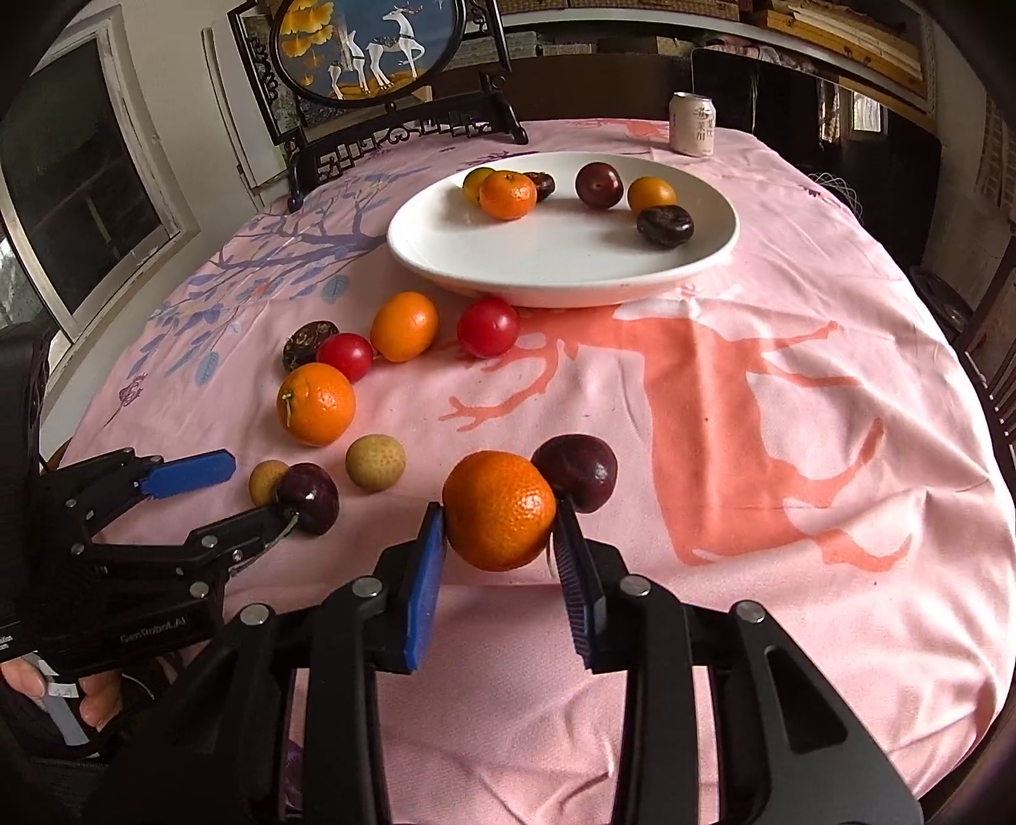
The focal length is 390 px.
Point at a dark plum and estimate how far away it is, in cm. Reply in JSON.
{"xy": [574, 473], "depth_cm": 12.2}
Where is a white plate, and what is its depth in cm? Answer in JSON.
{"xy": [571, 292], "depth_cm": 17.5}
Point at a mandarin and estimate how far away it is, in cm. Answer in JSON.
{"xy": [499, 511], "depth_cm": 10.7}
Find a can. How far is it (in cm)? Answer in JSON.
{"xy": [693, 124], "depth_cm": 35.5}
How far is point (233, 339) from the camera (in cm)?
27.0
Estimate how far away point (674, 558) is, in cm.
12.4
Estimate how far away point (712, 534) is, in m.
0.126
